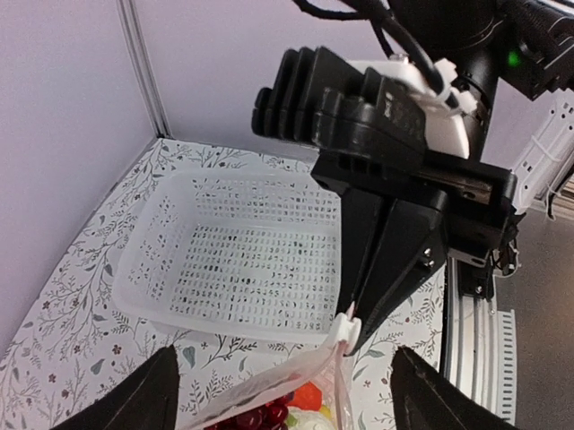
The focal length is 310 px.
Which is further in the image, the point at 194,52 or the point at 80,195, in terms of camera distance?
the point at 194,52

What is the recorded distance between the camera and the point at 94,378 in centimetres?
36.3

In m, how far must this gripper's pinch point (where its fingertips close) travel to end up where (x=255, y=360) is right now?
0.344

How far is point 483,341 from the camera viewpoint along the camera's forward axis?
386mm

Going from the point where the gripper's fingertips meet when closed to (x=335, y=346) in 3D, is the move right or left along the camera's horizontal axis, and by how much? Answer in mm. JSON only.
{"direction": "right", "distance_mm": 21}

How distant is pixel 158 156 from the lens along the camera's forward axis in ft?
2.285

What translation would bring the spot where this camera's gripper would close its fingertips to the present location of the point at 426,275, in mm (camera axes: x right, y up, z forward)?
(76, 17, 56)

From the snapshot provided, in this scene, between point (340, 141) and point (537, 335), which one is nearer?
point (340, 141)

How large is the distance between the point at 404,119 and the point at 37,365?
0.615 meters

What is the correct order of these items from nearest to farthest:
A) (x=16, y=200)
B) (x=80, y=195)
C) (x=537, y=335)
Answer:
(x=537, y=335), (x=16, y=200), (x=80, y=195)

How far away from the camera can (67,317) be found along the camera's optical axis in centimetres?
42.7

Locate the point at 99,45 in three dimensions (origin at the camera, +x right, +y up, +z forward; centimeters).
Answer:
(-39.1, 35.1, 49.9)

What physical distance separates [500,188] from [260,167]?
573 mm

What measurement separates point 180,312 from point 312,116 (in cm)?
44.8

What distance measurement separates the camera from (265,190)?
603 mm

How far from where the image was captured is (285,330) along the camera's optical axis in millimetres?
424

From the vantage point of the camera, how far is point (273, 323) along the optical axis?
433 millimetres

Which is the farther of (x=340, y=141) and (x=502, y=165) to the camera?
(x=502, y=165)

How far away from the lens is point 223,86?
649 millimetres

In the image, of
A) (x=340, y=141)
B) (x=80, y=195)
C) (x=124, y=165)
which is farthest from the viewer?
(x=124, y=165)

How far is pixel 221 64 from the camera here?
0.608 m

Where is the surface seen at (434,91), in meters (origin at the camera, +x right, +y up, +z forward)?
(0.044, 0.035, 0.078)

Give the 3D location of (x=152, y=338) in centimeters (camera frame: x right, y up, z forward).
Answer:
(-20.3, -19.6, 41.5)

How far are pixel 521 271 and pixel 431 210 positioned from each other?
538 mm

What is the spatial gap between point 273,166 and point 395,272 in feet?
1.809

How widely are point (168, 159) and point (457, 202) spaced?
26.63 inches

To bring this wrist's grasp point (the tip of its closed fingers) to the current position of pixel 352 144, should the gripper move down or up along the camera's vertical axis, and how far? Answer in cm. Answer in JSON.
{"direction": "up", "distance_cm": 6.6}
